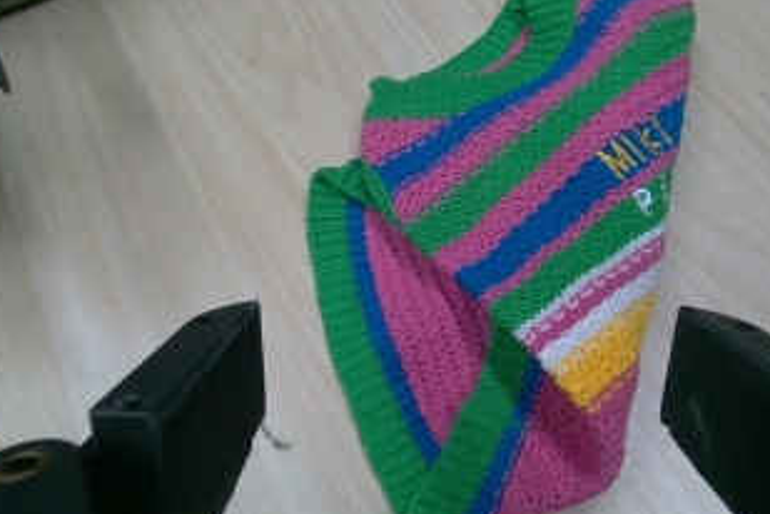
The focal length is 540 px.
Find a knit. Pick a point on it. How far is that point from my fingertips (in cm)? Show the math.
Where the fingertips would meet: at (453, 323), depth: about 11.2 cm
Knit: at (487, 225), depth: about 20.7 cm
Forward = object depth - fingertip depth = 20.7 - 11.2 = 9.5 cm
Right of the fingertips: about 2.1 cm
Down from the fingertips: about -3.2 cm
Distance = sqrt(forward^2 + right^2 + down^2) = sqrt(9.5^2 + 2.1^2 + (-3.2)^2) = 10.2 cm
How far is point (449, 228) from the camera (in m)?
0.208
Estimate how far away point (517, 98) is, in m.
0.222
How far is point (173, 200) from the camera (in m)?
0.243
